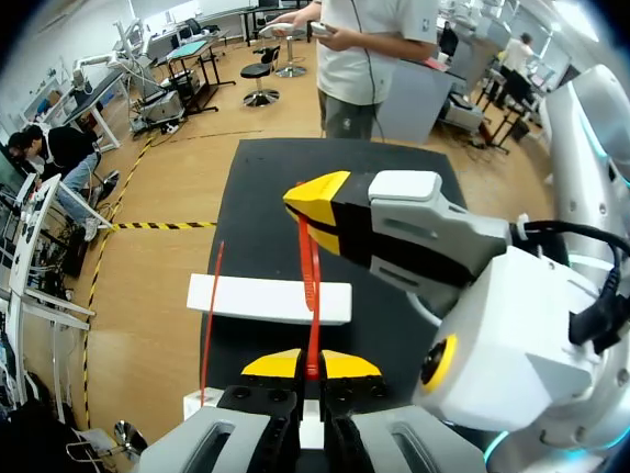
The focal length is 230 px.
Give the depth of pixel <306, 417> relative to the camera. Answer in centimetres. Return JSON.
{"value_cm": 27.3}
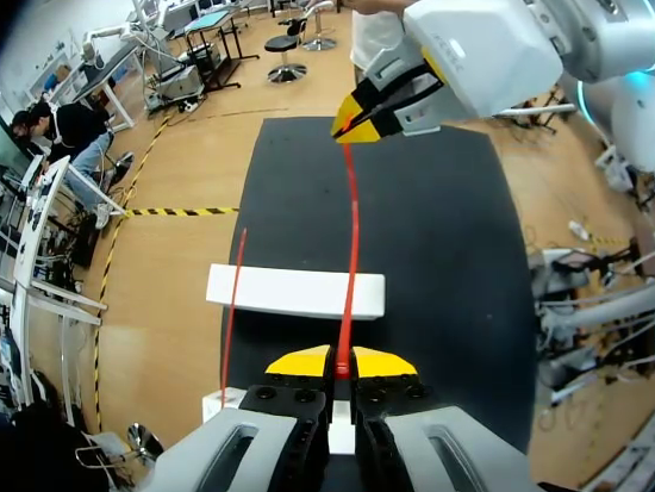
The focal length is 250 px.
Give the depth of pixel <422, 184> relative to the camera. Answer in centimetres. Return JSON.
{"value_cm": 55.2}
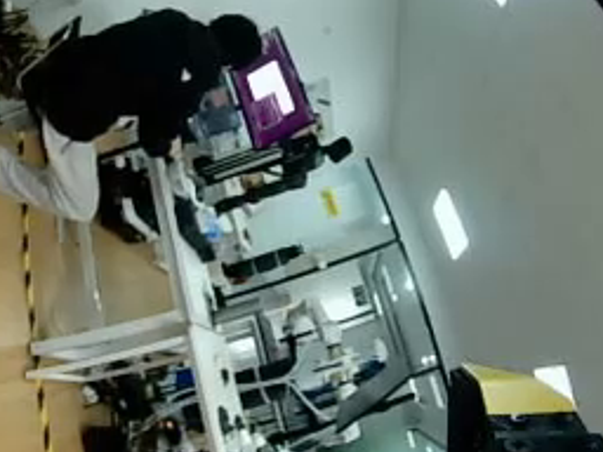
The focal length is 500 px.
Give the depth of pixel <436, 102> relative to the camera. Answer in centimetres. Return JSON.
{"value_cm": 393.2}
